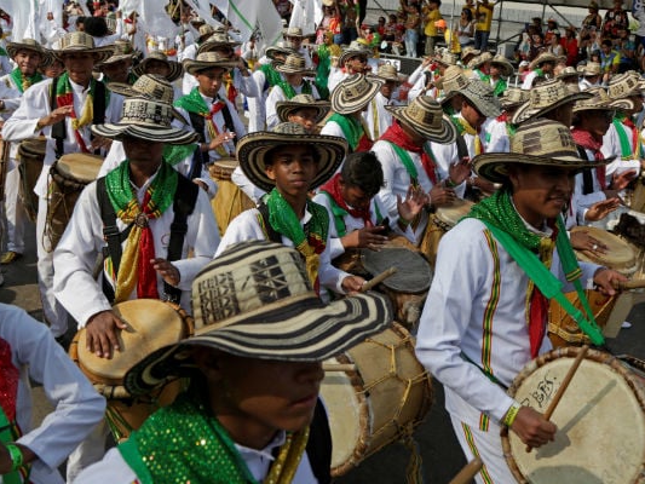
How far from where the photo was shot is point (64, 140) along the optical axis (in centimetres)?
589

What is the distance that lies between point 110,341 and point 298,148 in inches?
59.7

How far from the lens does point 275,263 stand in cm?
175

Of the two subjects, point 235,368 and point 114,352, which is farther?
point 114,352

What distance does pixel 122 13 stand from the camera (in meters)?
13.5

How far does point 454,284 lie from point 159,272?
4.97ft

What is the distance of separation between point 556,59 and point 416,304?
11353mm

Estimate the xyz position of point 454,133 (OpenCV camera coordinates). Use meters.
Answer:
(1.17, -0.96, 6.26)

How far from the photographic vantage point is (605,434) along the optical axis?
2591 mm

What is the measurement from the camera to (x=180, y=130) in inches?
161

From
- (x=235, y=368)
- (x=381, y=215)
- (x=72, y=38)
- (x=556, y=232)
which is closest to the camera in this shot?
(x=235, y=368)

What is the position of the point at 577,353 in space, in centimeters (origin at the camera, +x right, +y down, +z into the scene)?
(96, 42, 265)

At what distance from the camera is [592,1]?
22.7 m

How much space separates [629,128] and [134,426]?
22.5ft

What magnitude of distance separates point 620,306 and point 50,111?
4.79 metres

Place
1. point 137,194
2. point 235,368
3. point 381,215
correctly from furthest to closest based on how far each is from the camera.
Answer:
1. point 381,215
2. point 137,194
3. point 235,368

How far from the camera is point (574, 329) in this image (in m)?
4.73

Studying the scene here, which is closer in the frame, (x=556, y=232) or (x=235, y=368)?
(x=235, y=368)

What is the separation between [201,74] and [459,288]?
5.30m

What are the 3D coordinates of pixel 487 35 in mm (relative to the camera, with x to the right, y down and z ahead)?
(5080, -6374, 21753)

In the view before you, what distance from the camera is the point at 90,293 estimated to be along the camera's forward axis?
333cm

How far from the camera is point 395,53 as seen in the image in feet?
73.6

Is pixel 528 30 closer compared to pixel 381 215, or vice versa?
pixel 381 215
